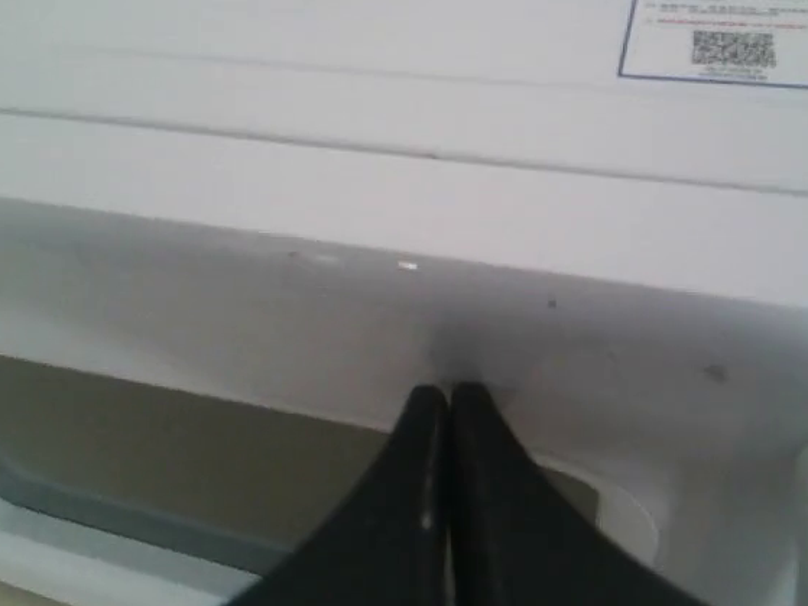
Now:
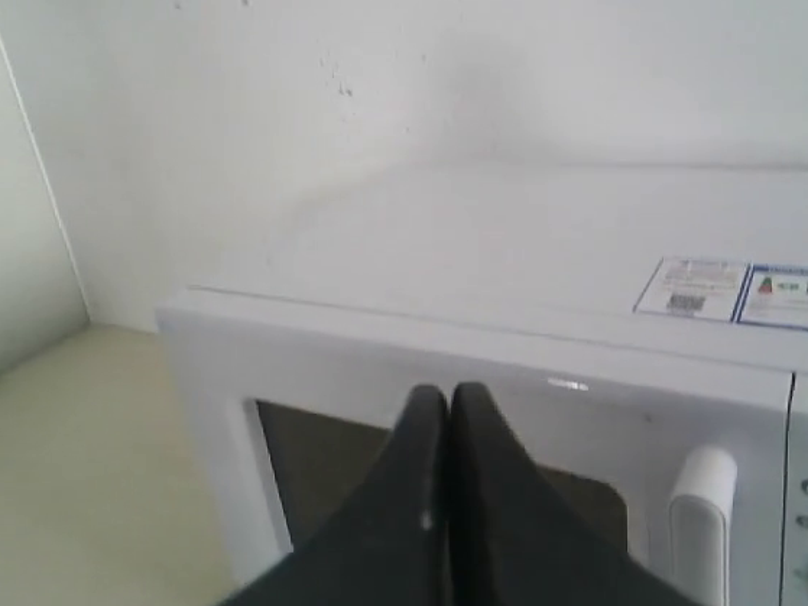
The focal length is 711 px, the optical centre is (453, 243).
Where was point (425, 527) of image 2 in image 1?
on the gripper
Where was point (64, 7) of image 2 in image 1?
out of view
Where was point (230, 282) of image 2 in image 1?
out of view
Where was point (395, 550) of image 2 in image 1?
on the gripper
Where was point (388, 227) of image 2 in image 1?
out of view
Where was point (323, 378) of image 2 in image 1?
out of view
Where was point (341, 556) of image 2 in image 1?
on the gripper
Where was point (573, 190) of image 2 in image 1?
out of view
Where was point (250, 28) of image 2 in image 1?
out of view
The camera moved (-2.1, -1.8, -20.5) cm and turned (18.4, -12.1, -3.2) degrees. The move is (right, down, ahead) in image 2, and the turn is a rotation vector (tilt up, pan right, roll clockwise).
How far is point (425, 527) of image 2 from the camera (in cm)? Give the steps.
In image 1: it moves with the camera, so can't triangulate
Depth ≈ 7.5 cm
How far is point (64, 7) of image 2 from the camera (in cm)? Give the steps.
In image 1: out of view, so can't triangulate
Depth ≈ 84.5 cm
